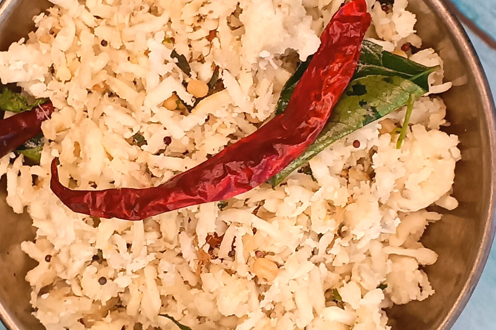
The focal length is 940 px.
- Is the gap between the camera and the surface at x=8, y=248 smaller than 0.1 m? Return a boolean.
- False
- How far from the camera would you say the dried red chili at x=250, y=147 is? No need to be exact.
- 0.22 m.
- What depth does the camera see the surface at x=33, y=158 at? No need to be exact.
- 0.25 m.
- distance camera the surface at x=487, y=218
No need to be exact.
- 0.23 m.
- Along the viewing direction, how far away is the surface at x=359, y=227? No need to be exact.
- 0.23 m.
